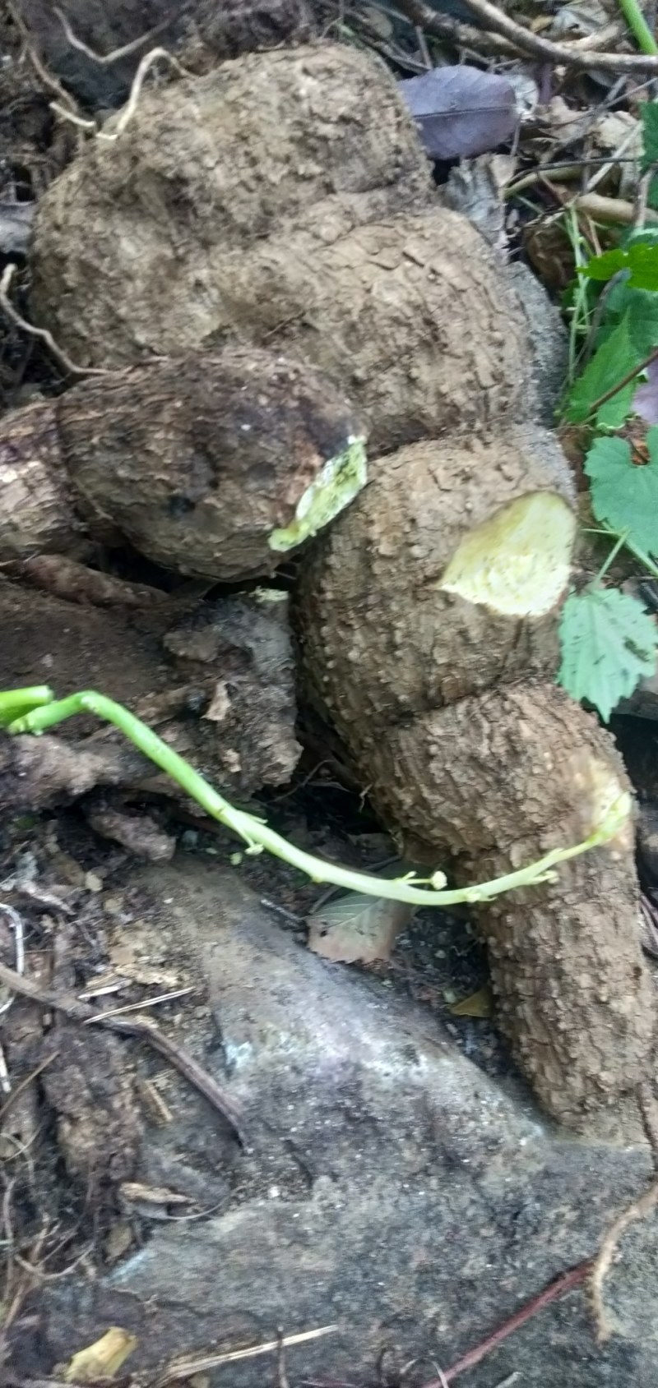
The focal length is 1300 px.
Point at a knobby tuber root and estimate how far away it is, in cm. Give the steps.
Pixel: (282, 242)
Opposite edges: (70, 171), (524, 329)
Size in pixels = sqrt((524 - 70)^2 + (329 - 171)^2) = 481 px
Physical size: about 16.2 cm
Depth = focal length * physical size / size in pixels = 1300 * 16.2 / 481 = 43.8 cm
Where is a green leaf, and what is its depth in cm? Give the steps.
Pixel: (604, 380)
Opposite edges: (582, 422), (627, 315)
Size in pixels = sqrt((627 - 582)^2 + (422 - 315)^2) = 116 px
Physical size: about 4.3 cm
Depth = focal length * physical size / size in pixels = 1300 * 4.3 / 116 = 48.2 cm
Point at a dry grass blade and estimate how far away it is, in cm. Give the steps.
Pixel: (238, 1355)
Opposite edges: (155, 1380), (337, 1327)
Size in pixels = sqrt((337 - 155)^2 + (1380 - 1327)^2) = 190 px
Physical size: about 6.2 cm
Depth = focal length * physical size / size in pixels = 1300 * 6.2 / 190 = 42.4 cm
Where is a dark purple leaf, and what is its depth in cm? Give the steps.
Pixel: (461, 110)
Opposite edges: (405, 100), (516, 121)
Size in pixels = sqrt((516 - 405)^2 + (121 - 100)^2) = 113 px
Physical size: about 4.5 cm
Depth = focal length * physical size / size in pixels = 1300 * 4.5 / 113 = 51.8 cm
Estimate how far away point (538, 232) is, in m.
0.546
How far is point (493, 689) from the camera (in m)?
0.444
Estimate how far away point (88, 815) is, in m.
0.435
